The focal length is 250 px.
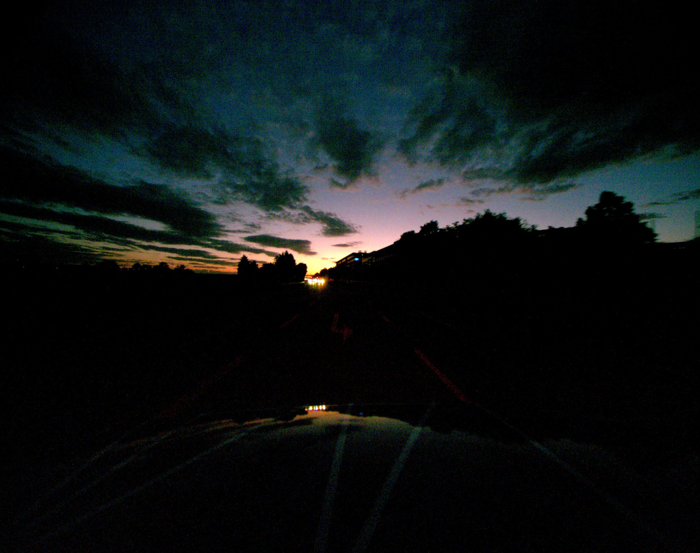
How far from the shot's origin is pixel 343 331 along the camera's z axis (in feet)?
25.5

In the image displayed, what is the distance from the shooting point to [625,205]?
29.3 m

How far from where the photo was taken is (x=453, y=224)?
41097 millimetres

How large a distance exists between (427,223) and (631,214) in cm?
2697

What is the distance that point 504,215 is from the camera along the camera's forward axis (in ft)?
104

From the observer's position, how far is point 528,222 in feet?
84.3

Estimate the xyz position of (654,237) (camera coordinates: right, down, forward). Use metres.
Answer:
(32.77, -4.47, 26.57)

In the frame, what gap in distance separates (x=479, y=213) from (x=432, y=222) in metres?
16.2

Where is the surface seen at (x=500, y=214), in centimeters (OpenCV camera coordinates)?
(1772, -767, 2930)

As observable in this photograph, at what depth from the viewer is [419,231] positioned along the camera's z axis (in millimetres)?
49463

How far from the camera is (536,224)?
25.5m

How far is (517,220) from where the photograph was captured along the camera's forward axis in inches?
1066

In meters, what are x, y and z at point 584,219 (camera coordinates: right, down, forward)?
(30.61, -7.86, 32.31)

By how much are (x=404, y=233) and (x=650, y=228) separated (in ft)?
118

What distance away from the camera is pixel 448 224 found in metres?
42.5

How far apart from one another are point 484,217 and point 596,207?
14344 millimetres

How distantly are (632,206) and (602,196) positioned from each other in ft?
10.4
